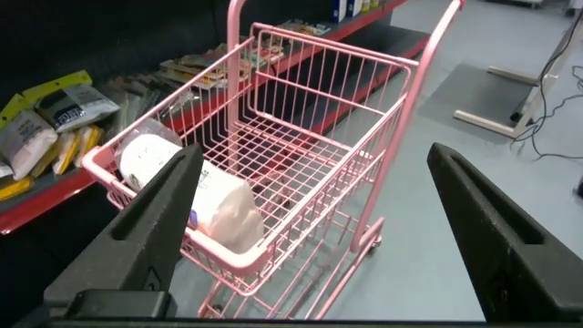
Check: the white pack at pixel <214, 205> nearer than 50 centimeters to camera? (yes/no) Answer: Yes
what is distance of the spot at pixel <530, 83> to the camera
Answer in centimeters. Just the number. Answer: 195
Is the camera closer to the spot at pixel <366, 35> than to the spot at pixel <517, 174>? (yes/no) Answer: No
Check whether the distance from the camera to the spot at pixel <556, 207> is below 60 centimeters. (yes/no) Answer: No
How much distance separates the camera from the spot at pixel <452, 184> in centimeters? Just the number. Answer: 11
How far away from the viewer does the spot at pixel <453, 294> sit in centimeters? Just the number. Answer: 100
